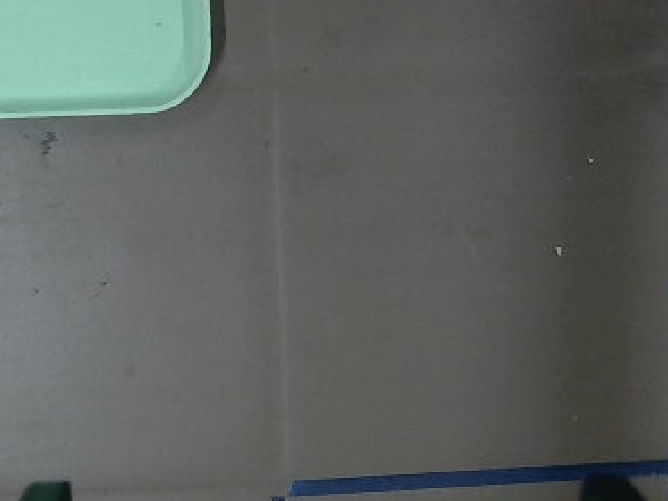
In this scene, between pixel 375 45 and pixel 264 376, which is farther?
pixel 264 376

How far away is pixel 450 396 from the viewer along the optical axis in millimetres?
494

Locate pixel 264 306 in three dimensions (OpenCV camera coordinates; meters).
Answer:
(-0.039, 0.032, 0.468)

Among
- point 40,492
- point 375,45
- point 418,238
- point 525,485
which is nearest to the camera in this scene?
point 40,492

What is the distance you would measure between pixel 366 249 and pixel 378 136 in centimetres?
6.4

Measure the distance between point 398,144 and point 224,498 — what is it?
0.756 ft

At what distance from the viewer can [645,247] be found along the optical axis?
0.485m

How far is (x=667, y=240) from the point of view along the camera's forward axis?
0.486 metres

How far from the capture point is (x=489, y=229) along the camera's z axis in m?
0.472

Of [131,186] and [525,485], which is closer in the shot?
[131,186]

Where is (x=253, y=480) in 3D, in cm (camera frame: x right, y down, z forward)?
(-4.8, 13.5, 49.3)

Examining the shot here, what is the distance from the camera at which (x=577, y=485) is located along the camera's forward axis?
519mm

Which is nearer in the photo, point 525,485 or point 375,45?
point 375,45

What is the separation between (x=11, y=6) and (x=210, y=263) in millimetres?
173

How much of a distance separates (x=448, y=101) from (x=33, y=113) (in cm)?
22.2

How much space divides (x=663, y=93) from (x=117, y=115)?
29.8 centimetres

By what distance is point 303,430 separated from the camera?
48.9 cm

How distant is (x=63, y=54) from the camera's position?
16.48 inches

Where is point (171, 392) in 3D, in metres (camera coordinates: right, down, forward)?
(-0.093, 0.081, 0.474)

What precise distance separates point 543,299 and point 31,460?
30.8 cm

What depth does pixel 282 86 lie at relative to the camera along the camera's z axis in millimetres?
438

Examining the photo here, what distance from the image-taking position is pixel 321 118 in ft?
1.460

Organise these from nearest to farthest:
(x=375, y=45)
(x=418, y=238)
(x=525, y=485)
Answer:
(x=375, y=45)
(x=418, y=238)
(x=525, y=485)
